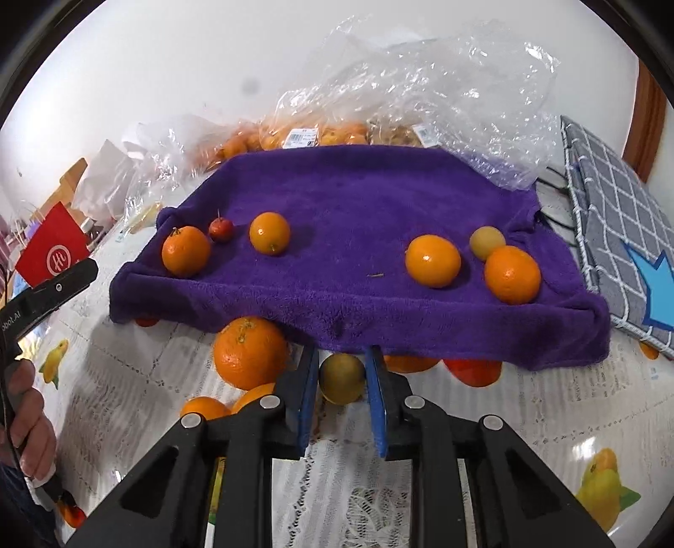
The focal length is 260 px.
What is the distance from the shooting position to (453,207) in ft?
0.701

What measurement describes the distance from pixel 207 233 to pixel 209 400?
173 mm

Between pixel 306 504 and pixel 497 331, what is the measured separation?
127mm

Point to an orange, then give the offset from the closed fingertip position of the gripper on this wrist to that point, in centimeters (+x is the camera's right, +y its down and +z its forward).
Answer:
(250, 353), offset (-4.5, -0.4, -1.2)

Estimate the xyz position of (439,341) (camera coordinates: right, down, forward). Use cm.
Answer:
(5.0, 2.8, 12.5)

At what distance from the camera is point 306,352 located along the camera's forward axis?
0.359 feet

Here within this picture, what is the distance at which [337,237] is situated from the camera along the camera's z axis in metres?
0.200

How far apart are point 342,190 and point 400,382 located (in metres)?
0.206

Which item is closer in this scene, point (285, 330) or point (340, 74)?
point (285, 330)

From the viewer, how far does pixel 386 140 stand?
0.955 feet

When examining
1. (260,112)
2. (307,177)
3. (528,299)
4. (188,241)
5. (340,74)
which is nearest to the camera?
(528,299)

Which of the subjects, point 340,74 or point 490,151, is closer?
point 490,151

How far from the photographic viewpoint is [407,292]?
159 mm

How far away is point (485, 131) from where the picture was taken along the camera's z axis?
21.8cm

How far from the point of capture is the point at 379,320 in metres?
0.122

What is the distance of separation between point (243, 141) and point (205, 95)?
6.80 inches

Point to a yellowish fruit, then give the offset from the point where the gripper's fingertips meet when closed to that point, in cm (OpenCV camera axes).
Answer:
(341, 376), offset (-0.1, 0.2, -2.3)

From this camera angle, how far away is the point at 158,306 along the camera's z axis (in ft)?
0.520

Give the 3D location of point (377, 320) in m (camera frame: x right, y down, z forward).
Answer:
(0.017, 0.016, 0.123)
